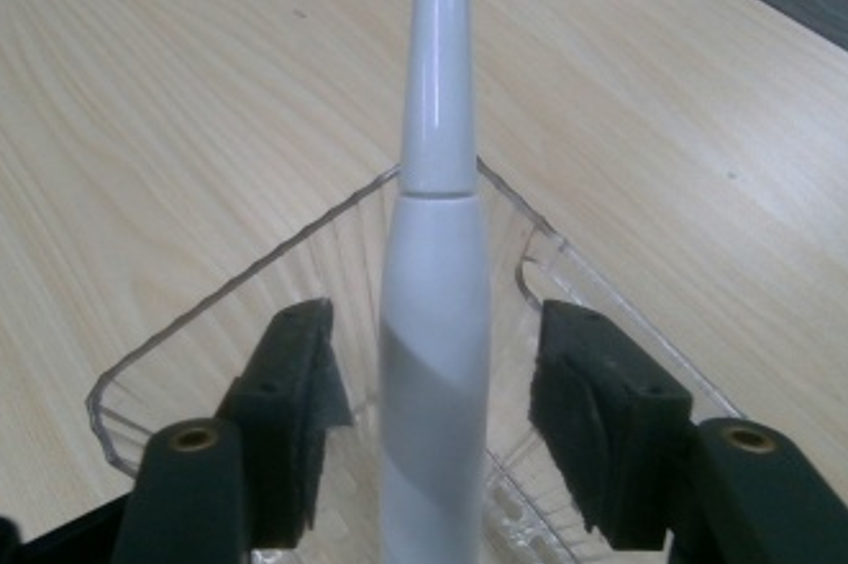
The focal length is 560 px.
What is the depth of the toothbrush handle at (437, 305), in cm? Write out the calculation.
True size ≈ 1.8 cm
Opposite edges: (380, 305), (488, 305)
Apparent size = 488 − 380 = 108 px
Depth = focal length × true size / apparent size = 560 × 1.8 / 108 = 9.3 cm
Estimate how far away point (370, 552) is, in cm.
18.8
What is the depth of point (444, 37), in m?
0.084
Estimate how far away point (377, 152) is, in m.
0.262
